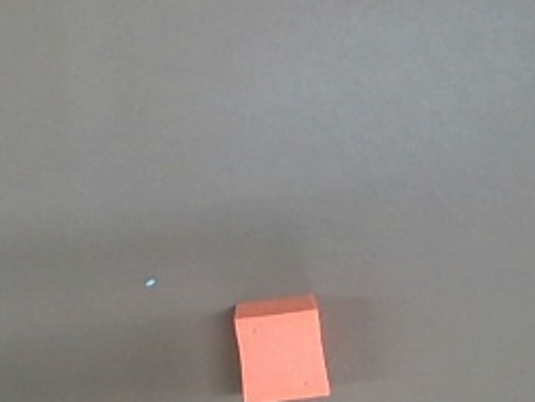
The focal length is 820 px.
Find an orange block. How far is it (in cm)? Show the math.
Pixel: (274, 330)
Edges: (240, 354), (320, 345)
Span in pixels = sqrt((320 - 240)^2 + (354 - 345)^2) = 81 px
Physical span: about 5.6 cm
Depth = focal length * physical span / span in pixels = 820 * 5.6 / 81 = 56.7 cm
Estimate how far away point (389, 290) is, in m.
0.630
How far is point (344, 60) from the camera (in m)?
0.614
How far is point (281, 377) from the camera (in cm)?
57.3
